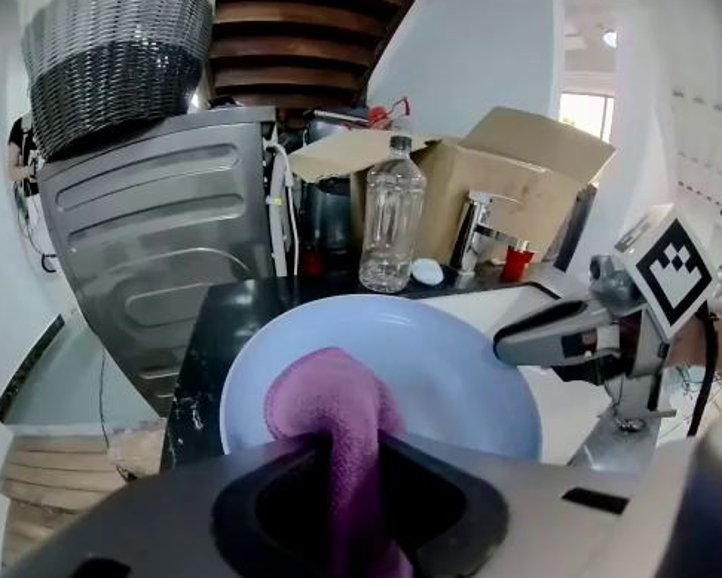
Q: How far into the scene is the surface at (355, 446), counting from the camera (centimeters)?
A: Maybe 7.1 centimeters.
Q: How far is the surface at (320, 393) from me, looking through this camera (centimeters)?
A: Close to 9.4 centimeters.
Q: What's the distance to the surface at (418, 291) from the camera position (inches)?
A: It's about 14.9 inches away.
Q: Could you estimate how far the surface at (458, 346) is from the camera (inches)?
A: 9.0 inches.
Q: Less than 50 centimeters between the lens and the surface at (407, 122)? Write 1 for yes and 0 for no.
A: 0
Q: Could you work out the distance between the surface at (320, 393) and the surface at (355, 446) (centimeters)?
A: The distance is about 3.0 centimeters.
